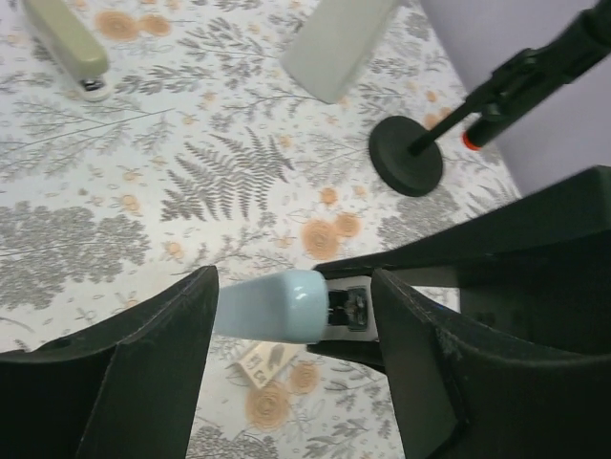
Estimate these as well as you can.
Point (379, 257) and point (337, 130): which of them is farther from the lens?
point (337, 130)
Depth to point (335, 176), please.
approximately 44.4 cm
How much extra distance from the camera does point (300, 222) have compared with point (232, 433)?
approximately 9.3 cm
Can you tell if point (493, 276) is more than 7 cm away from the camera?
yes
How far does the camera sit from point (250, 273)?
approximately 36.4 cm
